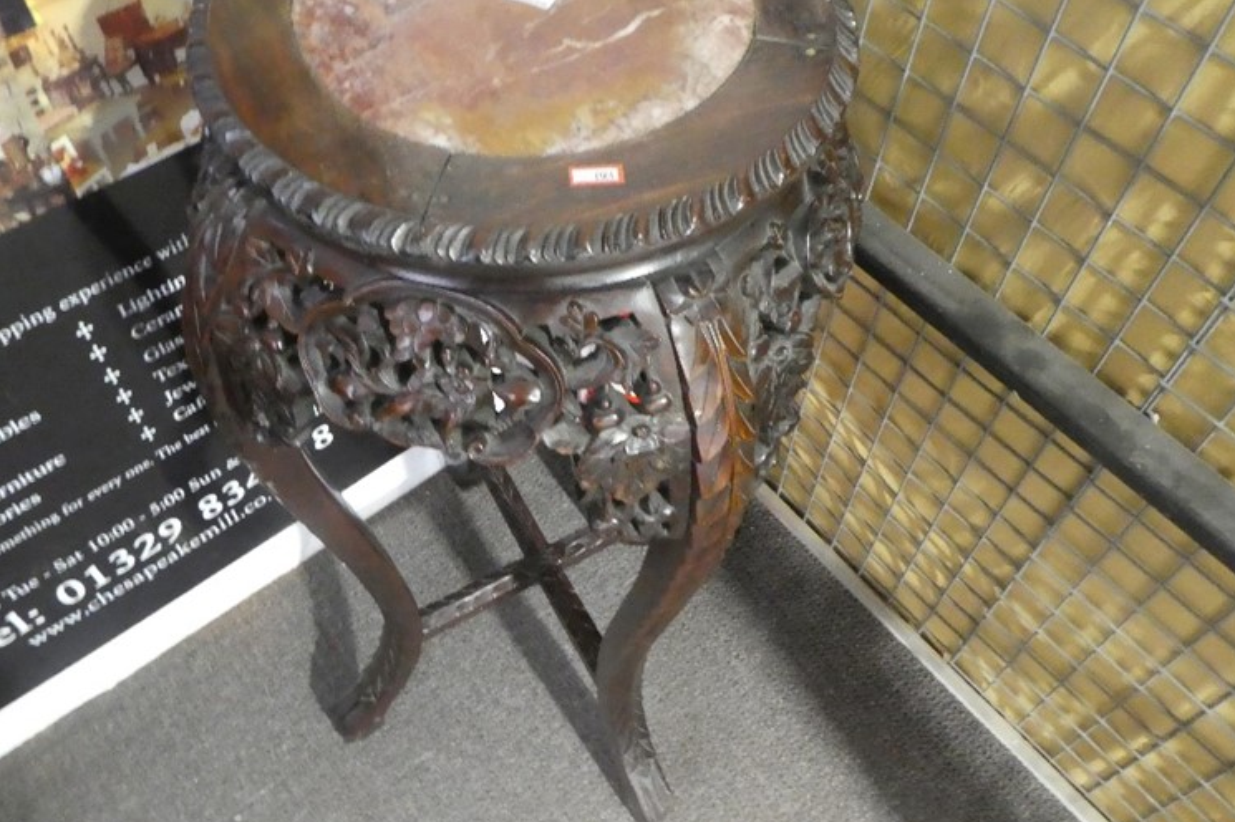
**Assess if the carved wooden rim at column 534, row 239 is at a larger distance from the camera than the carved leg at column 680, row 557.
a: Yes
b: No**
b: No

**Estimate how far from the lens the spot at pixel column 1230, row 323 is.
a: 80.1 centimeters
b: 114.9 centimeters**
b: 114.9 centimeters

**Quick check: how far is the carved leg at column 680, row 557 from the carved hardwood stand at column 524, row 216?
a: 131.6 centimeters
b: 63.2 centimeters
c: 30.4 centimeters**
c: 30.4 centimeters

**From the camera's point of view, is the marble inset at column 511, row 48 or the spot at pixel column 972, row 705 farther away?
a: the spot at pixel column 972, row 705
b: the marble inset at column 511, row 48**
a: the spot at pixel column 972, row 705

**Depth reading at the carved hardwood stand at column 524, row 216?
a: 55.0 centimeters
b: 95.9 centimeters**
b: 95.9 centimeters

